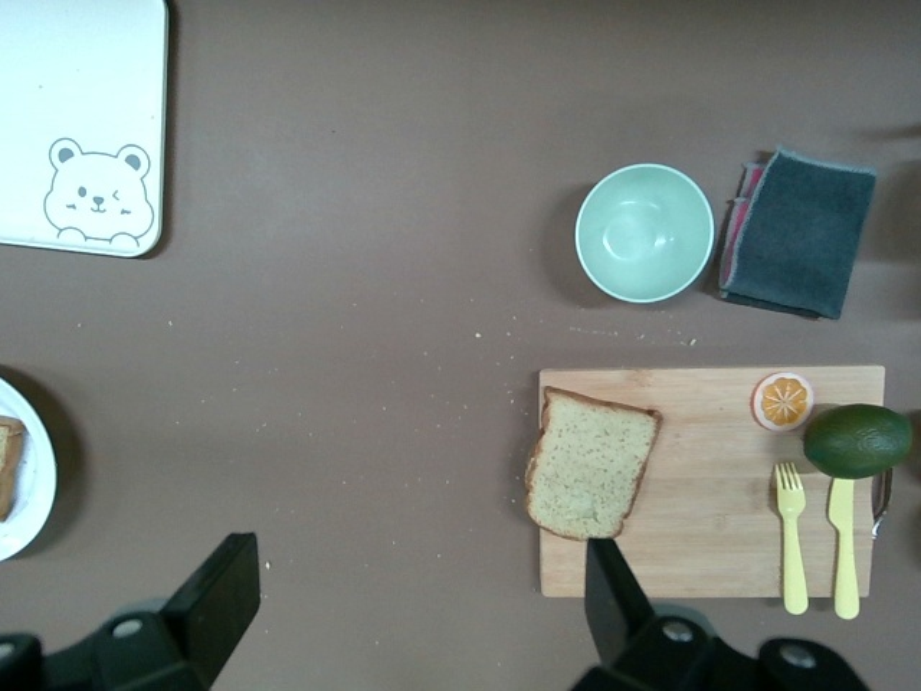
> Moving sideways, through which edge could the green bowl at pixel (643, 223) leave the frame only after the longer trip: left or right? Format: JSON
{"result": "left"}
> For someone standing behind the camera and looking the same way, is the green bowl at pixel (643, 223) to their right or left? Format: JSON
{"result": "right"}
